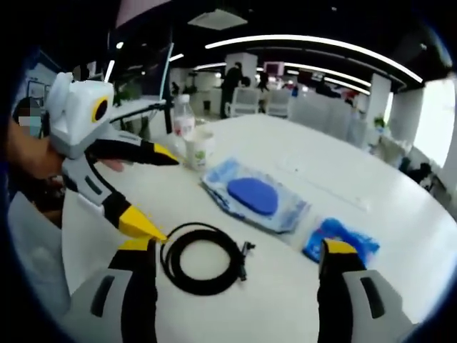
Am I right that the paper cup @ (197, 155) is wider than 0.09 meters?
No.
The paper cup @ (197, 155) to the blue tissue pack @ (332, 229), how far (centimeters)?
31.4 centimeters.
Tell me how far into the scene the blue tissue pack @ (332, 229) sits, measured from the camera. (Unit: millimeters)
195 millimeters.
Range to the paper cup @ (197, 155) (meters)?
0.344 meters.
